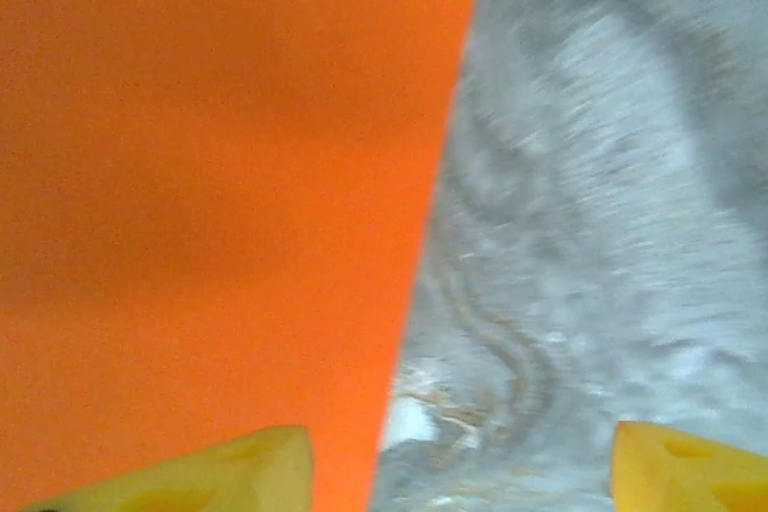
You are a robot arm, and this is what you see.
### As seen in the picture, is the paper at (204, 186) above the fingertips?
Yes.

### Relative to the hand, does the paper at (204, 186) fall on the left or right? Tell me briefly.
The paper at (204, 186)? left.

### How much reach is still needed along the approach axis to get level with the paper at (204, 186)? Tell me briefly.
1.8 inches ahead.

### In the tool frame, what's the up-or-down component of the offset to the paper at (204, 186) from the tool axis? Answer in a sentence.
You need 1.2 inches up.

